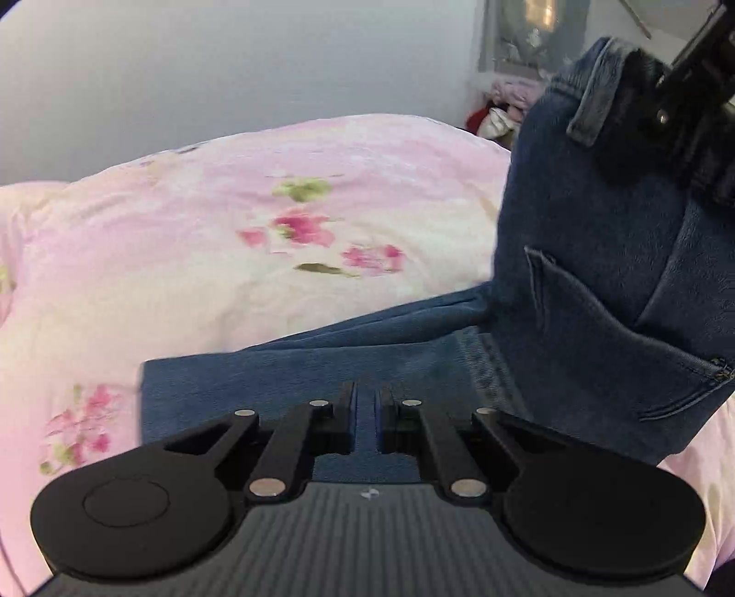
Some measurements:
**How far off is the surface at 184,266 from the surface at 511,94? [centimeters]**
183.0 cm

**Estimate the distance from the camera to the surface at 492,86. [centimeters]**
158.8 cm

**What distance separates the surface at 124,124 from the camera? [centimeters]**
102.3 cm

